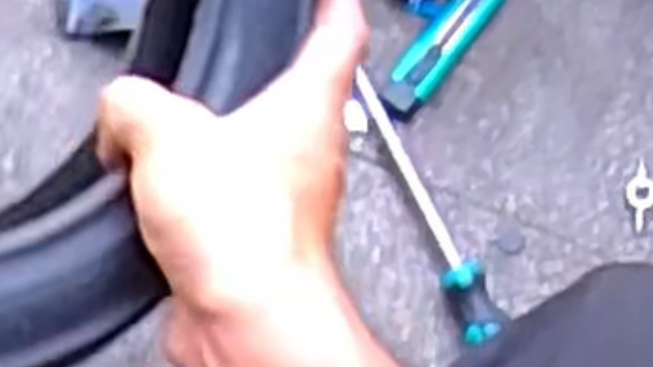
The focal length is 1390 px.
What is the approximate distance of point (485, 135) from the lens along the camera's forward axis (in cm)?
88.9

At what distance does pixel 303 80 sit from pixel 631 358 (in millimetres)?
197

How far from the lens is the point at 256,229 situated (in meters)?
0.434

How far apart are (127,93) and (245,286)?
86 mm

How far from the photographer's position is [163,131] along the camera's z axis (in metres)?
0.454

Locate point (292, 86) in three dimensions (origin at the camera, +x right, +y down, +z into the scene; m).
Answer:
(-0.012, -0.034, 0.486)

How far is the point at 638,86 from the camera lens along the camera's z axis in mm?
901

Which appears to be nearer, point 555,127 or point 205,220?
point 205,220

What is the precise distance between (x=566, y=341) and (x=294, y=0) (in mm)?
206

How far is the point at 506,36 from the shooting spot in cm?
90.5

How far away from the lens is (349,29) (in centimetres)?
51.0

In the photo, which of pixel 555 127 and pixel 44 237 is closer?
pixel 44 237

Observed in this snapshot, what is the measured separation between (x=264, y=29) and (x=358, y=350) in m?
0.146

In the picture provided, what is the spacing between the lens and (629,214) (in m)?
0.876

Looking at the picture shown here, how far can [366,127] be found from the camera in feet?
2.901

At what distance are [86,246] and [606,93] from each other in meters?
0.522

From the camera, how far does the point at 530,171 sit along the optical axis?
88.4cm

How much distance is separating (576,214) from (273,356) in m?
0.492

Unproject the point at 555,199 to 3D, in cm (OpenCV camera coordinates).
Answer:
(14.6, 1.0, 88.0)

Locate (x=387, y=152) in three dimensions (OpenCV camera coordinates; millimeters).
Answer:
(38, -20, 881)
